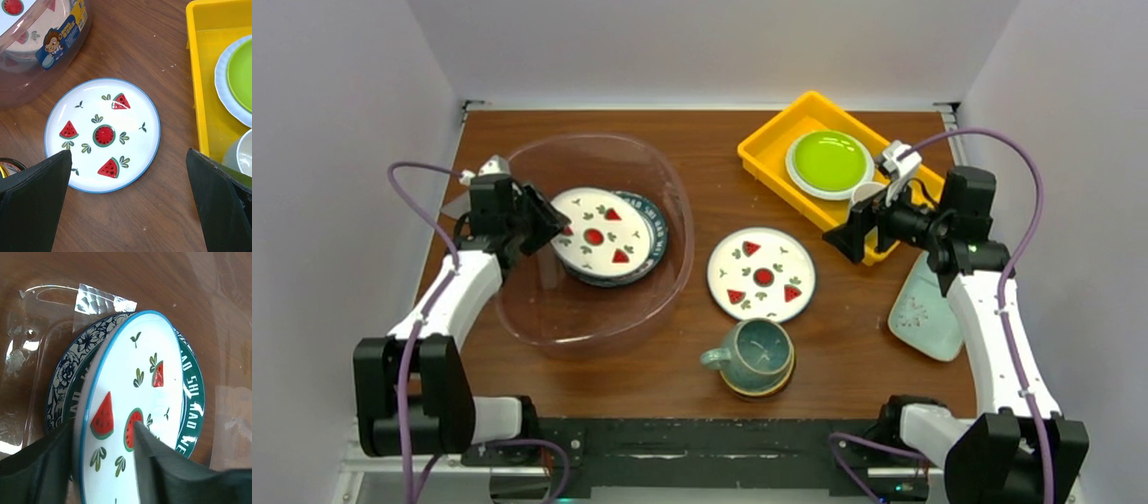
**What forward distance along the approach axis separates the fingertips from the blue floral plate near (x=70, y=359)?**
7.4 cm

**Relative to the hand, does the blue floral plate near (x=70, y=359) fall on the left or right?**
left

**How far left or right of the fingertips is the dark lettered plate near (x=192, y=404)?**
right 11.0 cm

